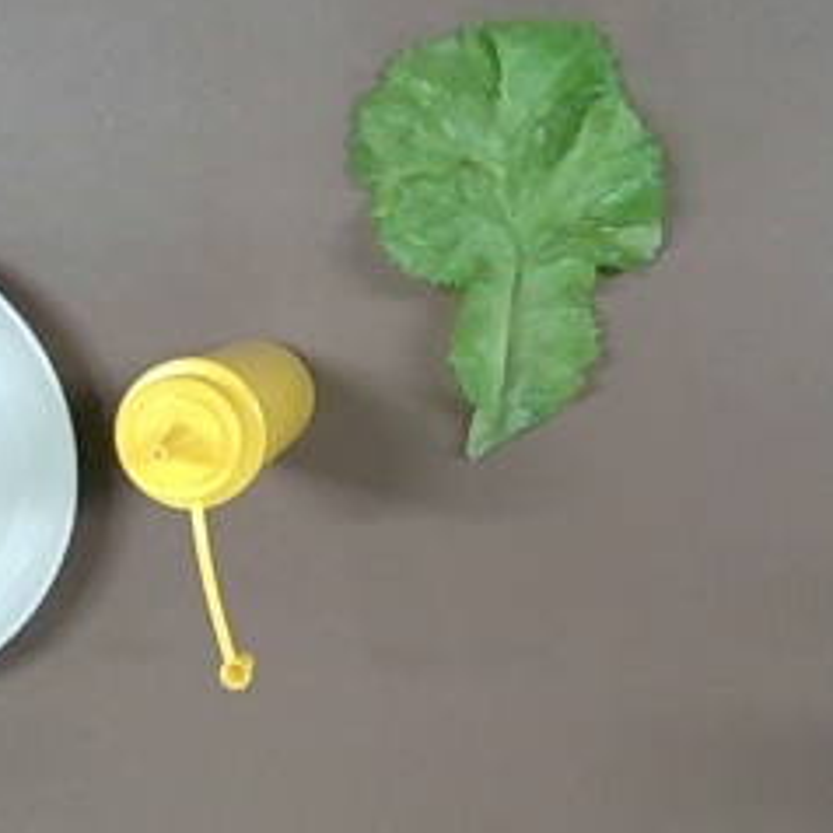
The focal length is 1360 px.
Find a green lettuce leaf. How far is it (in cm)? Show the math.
Pixel: (502, 152)
Edge pixels: (453, 37), (592, 366)
Apparent span = √((592 - 453)² + (366 - 37)²) = 357 px
Actual span ≈ 14.0 cm
Distance = focal length · actual span / apparent span = 1360 · 14.0 / 357 = 53.3 cm
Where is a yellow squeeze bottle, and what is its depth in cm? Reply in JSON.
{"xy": [204, 418], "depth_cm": 40.8}
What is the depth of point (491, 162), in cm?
52.5
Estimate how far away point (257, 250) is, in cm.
54.9
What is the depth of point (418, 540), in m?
0.563
